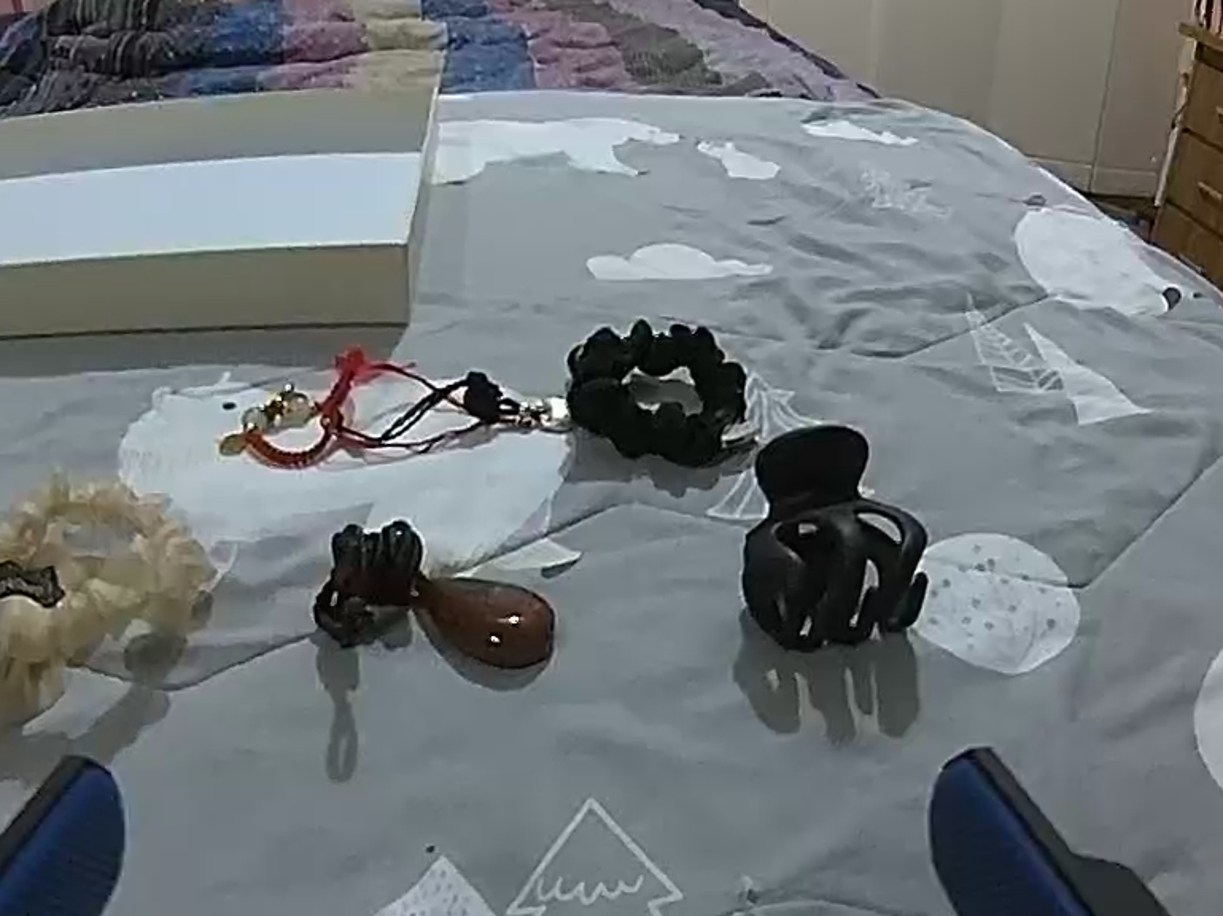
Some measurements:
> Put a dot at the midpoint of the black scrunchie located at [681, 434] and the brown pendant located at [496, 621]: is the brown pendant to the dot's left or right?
left
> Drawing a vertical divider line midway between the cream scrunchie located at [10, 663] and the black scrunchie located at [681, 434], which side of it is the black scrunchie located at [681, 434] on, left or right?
right
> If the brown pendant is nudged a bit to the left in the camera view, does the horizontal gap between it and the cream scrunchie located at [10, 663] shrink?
yes
